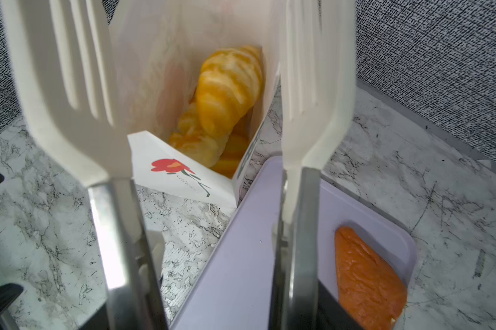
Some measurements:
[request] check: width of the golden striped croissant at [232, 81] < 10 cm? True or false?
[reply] true
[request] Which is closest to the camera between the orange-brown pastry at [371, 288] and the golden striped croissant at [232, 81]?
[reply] the golden striped croissant
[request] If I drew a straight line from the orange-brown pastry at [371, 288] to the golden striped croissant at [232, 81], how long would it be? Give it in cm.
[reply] 31.7 cm
